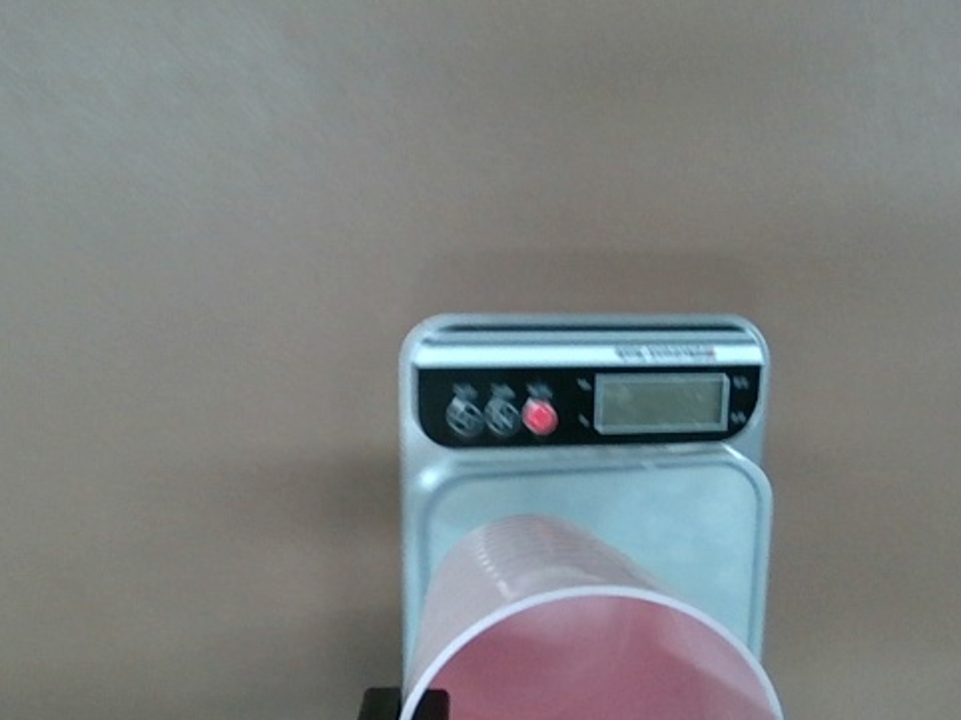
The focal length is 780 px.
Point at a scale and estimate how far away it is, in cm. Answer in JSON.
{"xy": [617, 425], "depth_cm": 30.4}
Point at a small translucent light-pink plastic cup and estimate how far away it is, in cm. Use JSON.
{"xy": [591, 685], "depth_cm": 21.0}
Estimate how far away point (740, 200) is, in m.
0.313
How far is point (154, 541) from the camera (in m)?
0.310
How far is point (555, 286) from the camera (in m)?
0.311
